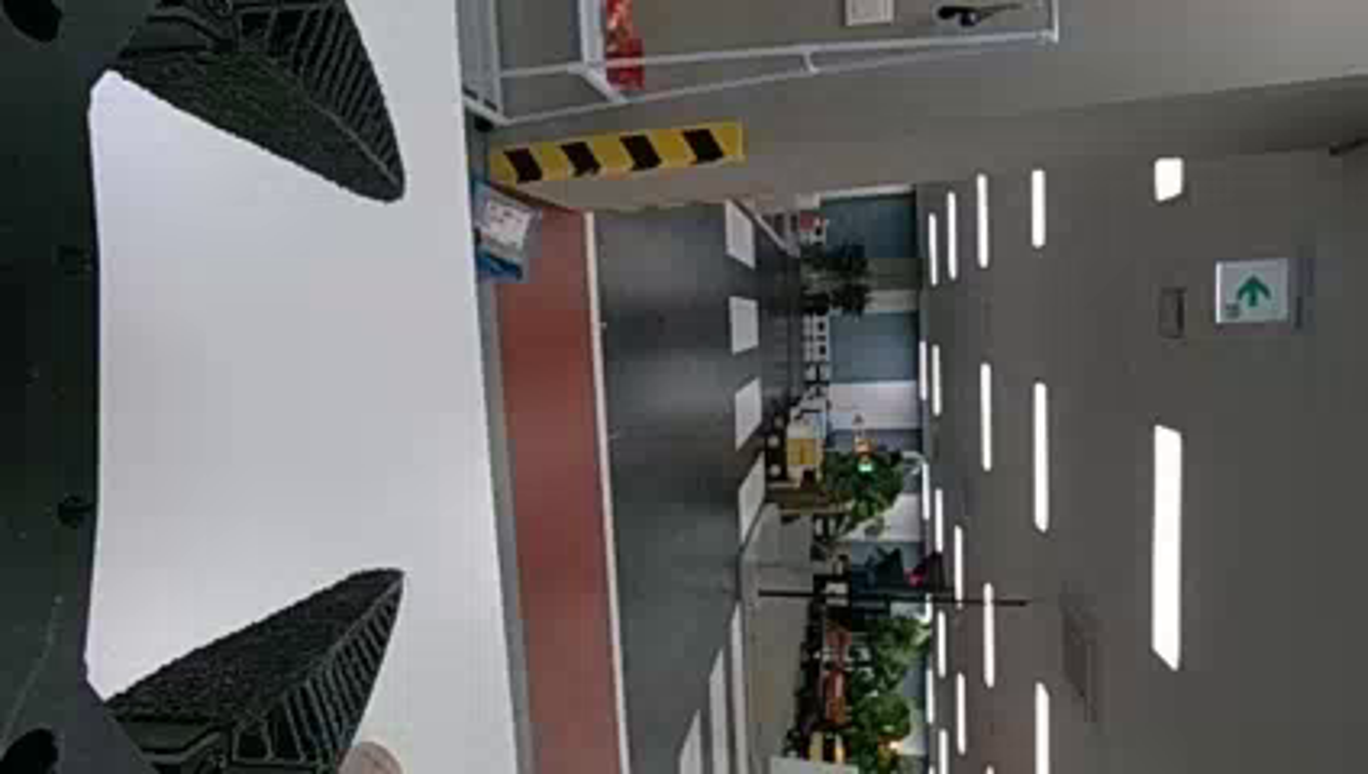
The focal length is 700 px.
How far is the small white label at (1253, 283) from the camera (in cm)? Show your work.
Real span ≈ 21.2 cm
Opposite edges: (1253, 262), (1253, 320)
Span in pixels = 320 - 262 = 58 px
Depth = focal length × real span / span in pixels = 700 × 21.2 / 58 = 255.9 cm
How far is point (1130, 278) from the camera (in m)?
4.060
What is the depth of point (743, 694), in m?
6.399
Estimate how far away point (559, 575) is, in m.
2.916
